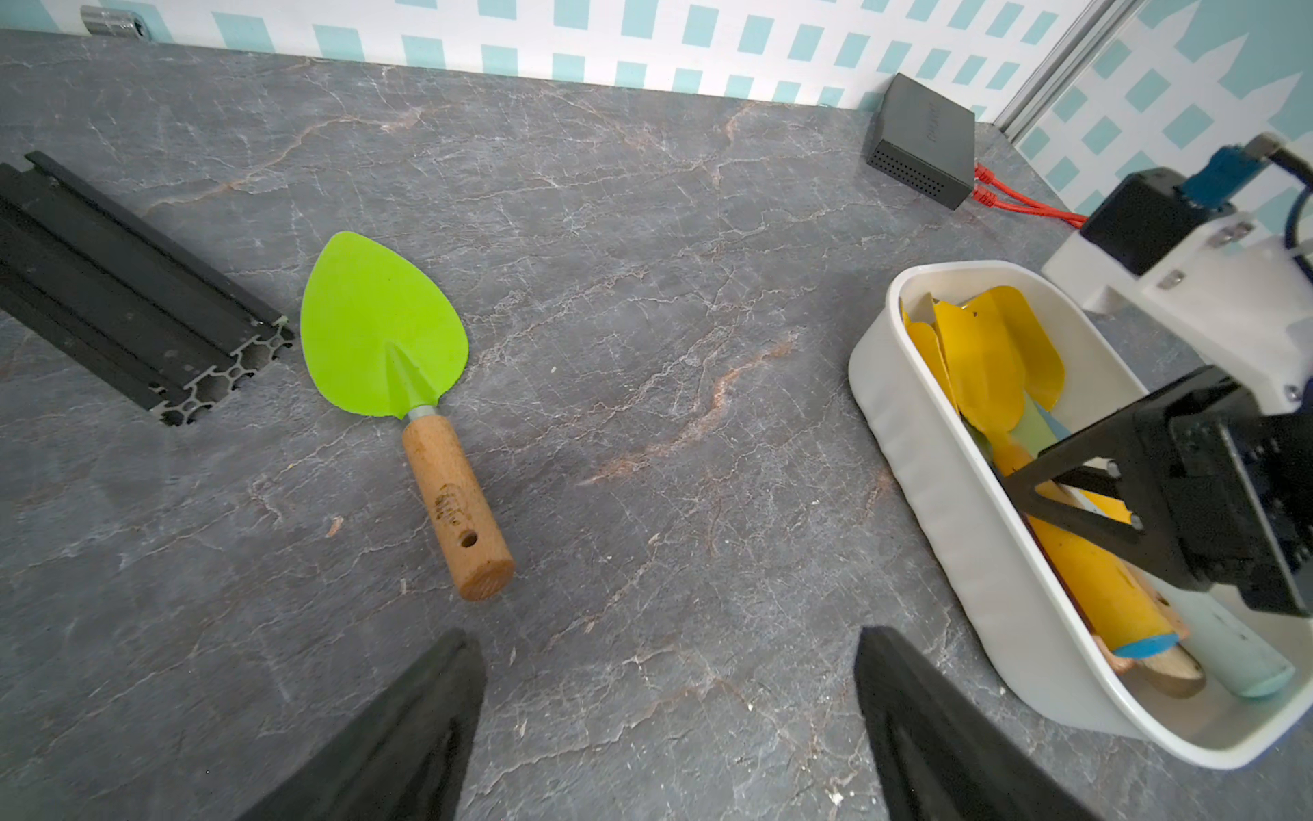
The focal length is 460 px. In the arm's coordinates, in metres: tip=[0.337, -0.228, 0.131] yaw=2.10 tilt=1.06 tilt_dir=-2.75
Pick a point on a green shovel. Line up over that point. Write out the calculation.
Green shovel: at (387, 341)
Where the gripper would land: (594, 685)
Gap right in the image ~ -0.120 m
Gap up in the image ~ 0.145 m
Image right, in the arm's axes = (cos(yaw), sin(yaw)) = (cos(2.10), sin(2.10)) = (-0.505, 0.863)
Image up, in the arm's axes = (-sin(yaw), cos(yaw)) = (-0.863, -0.505)
Move = gap right * image right + gap up * image up = -0.120 * (-0.505, 0.863) + 0.145 * (-0.863, -0.505) = (-0.065, -0.177) m
New position = tip + move = (0.337, -0.228) + (-0.065, -0.177) = (0.272, -0.405) m
Distance to move = sqrt((-0.065)**2 + (-0.177)**2) = 0.189 m
Lined up before moving (within 0.02 m)? 0.189 >= 0.02, so no
